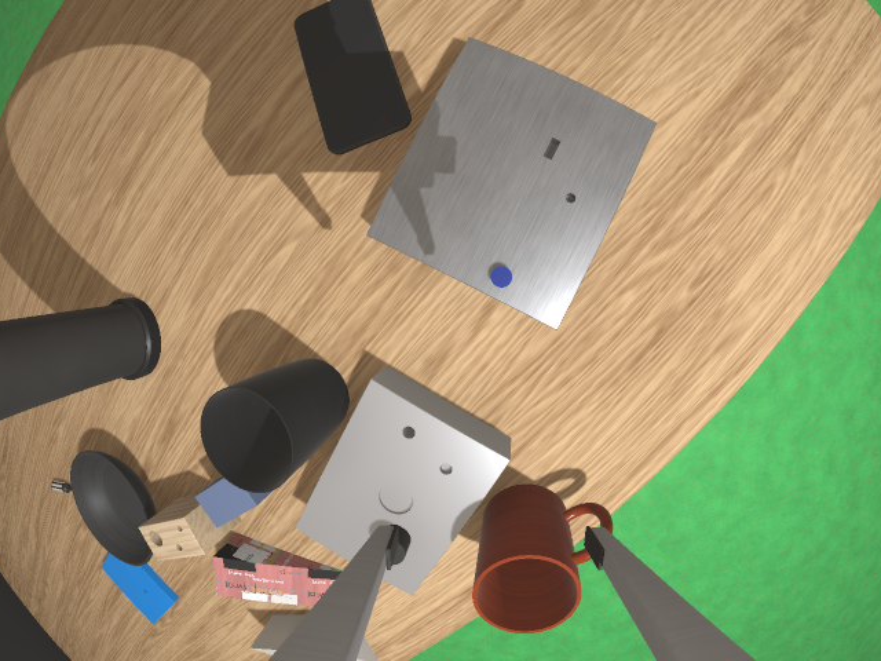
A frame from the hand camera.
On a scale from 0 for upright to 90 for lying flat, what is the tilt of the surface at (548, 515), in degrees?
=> Approximately 0°.
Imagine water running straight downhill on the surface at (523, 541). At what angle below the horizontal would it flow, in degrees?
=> Approximately 90°.
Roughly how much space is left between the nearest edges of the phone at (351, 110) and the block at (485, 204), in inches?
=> Approximately 1 in.
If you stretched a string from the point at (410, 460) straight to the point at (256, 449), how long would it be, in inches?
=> Approximately 5 in.
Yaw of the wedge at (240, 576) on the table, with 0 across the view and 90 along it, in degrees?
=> Approximately 10°.
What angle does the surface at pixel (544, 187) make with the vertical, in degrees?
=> Approximately 90°.
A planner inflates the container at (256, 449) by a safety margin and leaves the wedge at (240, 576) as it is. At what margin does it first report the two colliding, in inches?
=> Approximately 6 in.
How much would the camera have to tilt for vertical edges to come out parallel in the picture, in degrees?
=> Approximately 78°.
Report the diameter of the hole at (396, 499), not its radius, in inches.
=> Approximately 1 in.
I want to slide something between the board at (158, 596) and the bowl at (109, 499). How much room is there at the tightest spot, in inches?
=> Approximately 1 in.
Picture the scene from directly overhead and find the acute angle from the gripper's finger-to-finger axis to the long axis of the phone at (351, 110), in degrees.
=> Approximately 70°.
